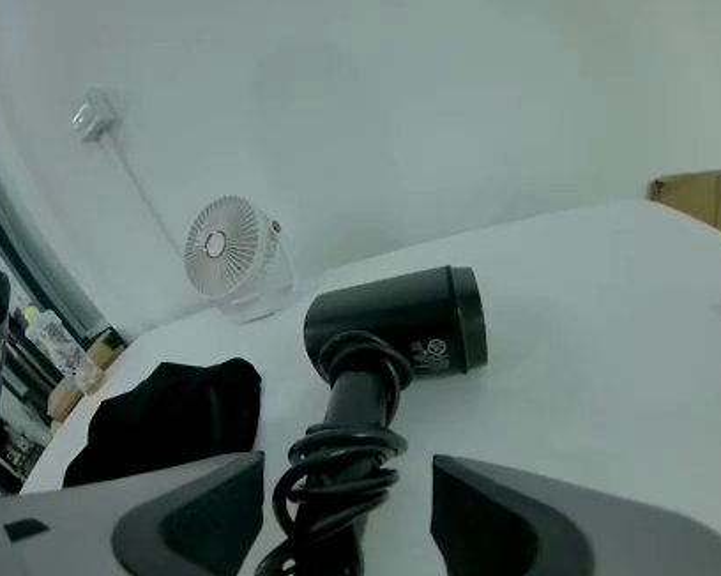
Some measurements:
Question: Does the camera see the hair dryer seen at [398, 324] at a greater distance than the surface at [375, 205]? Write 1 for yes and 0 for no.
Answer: 0

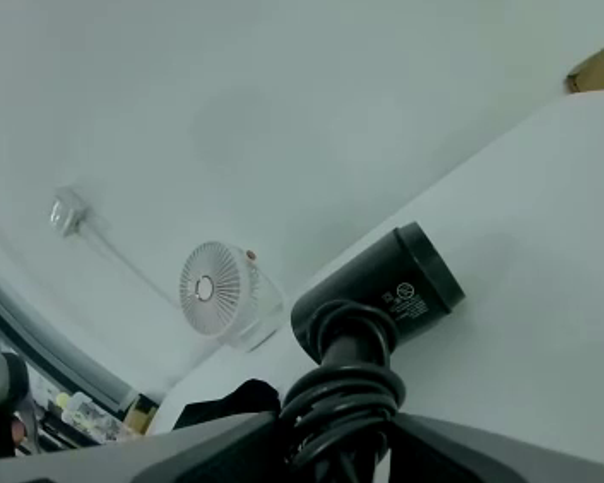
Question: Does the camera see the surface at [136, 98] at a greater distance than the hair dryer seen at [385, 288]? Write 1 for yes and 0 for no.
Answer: 1

